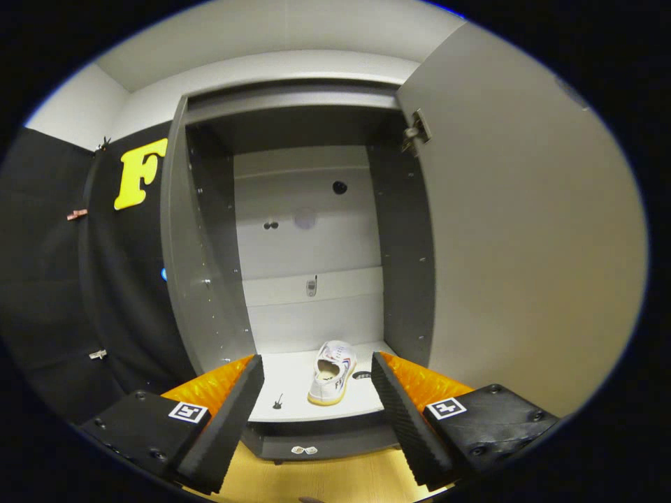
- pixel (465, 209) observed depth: 9 inches
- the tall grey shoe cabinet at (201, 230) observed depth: 12 inches
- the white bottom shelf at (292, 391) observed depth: 14 inches
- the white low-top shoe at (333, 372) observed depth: 14 inches
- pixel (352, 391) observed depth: 14 inches
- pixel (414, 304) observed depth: 15 inches
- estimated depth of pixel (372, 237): 22 inches
